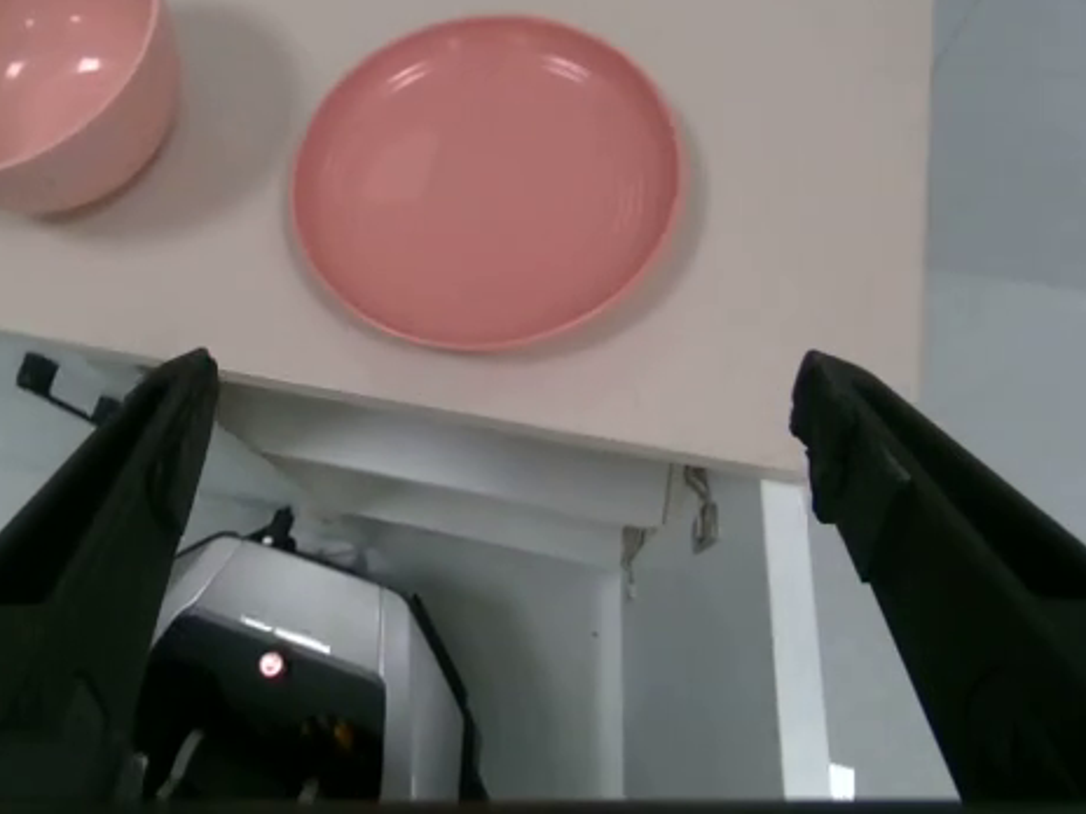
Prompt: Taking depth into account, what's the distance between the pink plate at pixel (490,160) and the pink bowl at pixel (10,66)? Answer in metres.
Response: Around 0.250 metres

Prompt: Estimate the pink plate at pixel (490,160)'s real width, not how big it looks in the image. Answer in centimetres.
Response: Around 17.1 centimetres

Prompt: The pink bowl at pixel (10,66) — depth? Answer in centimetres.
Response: Around 38.7 centimetres

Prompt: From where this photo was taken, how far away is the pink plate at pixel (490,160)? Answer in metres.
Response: Around 0.362 metres

